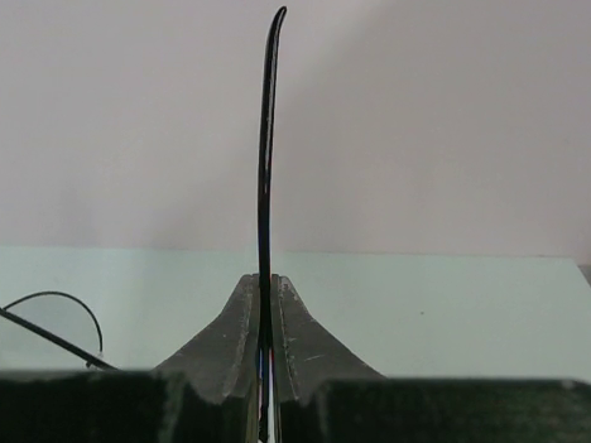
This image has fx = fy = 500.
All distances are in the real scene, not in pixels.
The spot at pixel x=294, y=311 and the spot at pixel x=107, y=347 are 61 cm apart.
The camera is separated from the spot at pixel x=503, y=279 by 77 cm.
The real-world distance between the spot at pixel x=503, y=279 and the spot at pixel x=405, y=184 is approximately 22 cm.
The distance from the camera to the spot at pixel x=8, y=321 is 67 cm.
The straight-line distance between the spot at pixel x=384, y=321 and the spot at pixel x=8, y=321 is 53 cm.
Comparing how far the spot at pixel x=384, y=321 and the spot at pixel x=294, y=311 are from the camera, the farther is the spot at pixel x=384, y=321.
